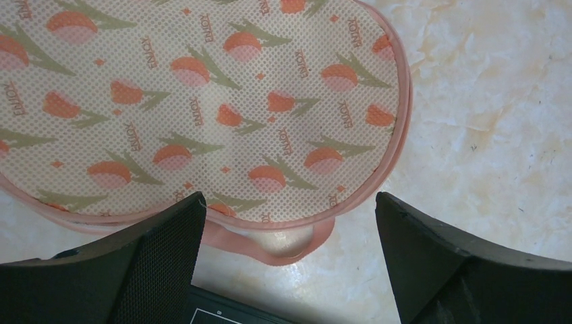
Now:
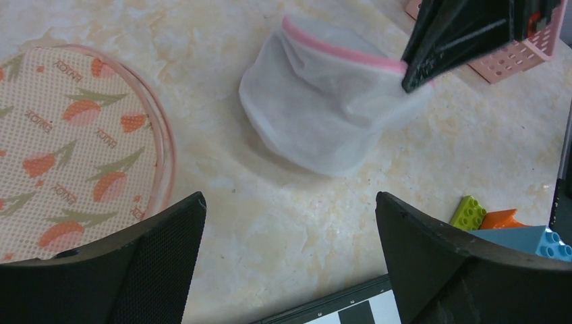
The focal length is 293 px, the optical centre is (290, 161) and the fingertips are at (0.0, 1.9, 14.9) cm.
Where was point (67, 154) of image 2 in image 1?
[305, 107]
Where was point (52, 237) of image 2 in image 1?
[259, 174]
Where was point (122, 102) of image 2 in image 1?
[381, 91]
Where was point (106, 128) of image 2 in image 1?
[351, 106]
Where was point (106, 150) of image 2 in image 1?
[339, 126]
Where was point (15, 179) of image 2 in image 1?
[257, 105]
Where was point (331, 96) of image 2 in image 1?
out of view
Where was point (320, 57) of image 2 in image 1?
out of view
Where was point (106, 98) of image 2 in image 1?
[368, 77]
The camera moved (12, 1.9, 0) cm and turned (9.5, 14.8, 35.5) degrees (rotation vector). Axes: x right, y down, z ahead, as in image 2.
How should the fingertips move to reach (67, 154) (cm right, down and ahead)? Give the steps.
Same point in image 1: (305, 107)
Lens distortion: small
With the camera's turn undone = (305, 107) rotated by (-9.5, -14.8, -35.5) degrees = (213, 177)
Disparity in x = 213 − 67 = 146 px
Pixels from centre = 213 − 290 = -77 px
Depth = (focal length × move right − pixels from centre × move ahead) ÷ disparity = (293 × 12 − (-77) × 0) ÷ 146 = (3516 − 0) ÷ 146 = 3516 ÷ 146 = 24.1 cm
Right of the camera ≈ -18.6 cm
Down from the camera ≈ -0.6 cm
Offset = (right, down, depth) − fingertips = (-18.6, -0.6, 24.1) − (0.0, 1.9, 14.9) = (-18.6, -2.5, 9.2) cm
Would closing now pinch that exact spot? no
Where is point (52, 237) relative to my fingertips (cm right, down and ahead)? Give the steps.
Same point in image 1: (259, 174)
Lens distortion: small
With the camera's turn undone = (259, 174) rotated by (-9.5, -14.8, -35.5) degrees = (212, 264)
Disparity in x = 212 − 52 = 160 px
Pixels from centre = 212 − 290 = -78 px
Depth = (focal length × move right − pixels from centre × move ahead) ÷ disparity = (293 × 12 − (-78) × 0) ÷ 160 = (3516 − 0) ÷ 160 = 3516 ÷ 160 = 22.0 cm
Right of the camera ≈ -18.2 cm
Down from the camera ≈ 5.7 cm
Offset = (right, down, depth) − fingertips = (-18.2, 5.7, 22.0) − (0.0, 1.9, 14.9) = (-18.2, 3.8, 7.1) cm
Would closing now pinch that exact spot? no
